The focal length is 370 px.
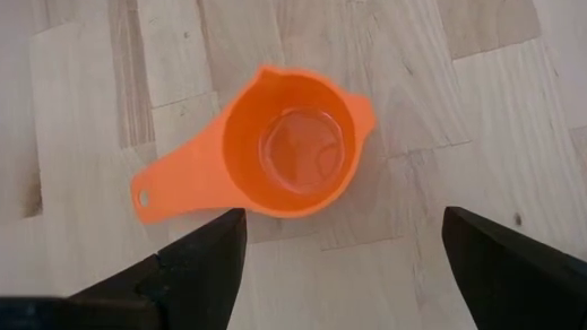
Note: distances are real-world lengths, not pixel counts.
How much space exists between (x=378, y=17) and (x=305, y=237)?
0.135 m

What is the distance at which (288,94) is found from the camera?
0.645 feet

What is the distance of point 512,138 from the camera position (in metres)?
0.187

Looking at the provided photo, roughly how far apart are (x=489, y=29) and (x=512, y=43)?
14mm

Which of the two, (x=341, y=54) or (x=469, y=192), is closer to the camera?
(x=469, y=192)

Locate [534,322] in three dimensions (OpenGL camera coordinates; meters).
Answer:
(0.046, -0.030, -0.068)

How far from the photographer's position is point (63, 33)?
0.266m

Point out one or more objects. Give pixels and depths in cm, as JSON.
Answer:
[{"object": "orange cup", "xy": [288, 157], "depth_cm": 21.5}]

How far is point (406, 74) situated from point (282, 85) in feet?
0.236

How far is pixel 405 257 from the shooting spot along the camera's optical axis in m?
0.197

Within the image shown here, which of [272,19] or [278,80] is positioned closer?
[278,80]

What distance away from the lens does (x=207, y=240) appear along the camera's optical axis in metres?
0.082

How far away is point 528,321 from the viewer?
0.069 metres

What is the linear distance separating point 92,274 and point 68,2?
19.3 cm

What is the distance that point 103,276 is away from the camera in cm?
24.4

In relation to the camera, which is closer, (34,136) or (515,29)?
(515,29)

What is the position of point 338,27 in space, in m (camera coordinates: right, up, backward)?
(0.027, 0.082, -0.215)

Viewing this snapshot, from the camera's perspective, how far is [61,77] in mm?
264
